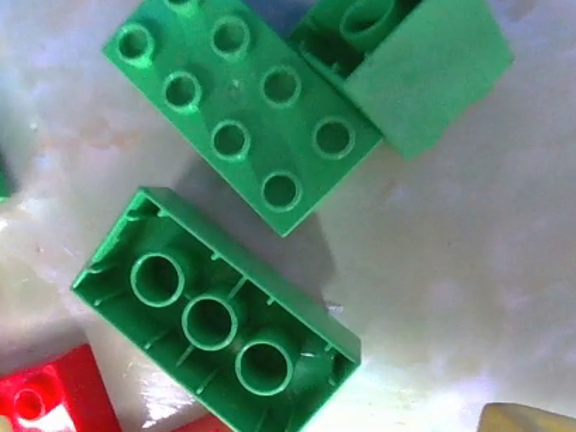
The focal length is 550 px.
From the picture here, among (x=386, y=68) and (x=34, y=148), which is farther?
(x=34, y=148)

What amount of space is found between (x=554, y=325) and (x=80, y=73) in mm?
139

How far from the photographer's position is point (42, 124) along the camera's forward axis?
0.500 ft

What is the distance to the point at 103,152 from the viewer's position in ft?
0.492

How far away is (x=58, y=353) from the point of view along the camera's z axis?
0.155 meters

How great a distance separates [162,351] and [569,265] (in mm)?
98

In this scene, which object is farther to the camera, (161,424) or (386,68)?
(161,424)

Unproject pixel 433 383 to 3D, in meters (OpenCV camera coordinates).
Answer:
(0.036, 0.042, 0.140)

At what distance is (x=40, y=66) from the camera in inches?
5.97

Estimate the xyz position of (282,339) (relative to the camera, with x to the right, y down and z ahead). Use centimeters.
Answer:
(-0.1, 2.8, 12.4)

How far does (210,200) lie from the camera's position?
146mm

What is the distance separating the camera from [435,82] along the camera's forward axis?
0.379 feet

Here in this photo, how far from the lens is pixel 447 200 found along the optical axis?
0.453 ft

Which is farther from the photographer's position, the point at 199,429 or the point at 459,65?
the point at 199,429

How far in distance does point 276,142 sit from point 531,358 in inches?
3.17

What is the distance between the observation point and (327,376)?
132 millimetres

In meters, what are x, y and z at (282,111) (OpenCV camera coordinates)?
(-0.001, -0.023, 0.122)

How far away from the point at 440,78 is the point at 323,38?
2.9cm

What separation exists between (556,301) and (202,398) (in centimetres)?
8.7

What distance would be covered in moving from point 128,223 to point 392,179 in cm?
6.5

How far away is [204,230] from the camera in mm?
131
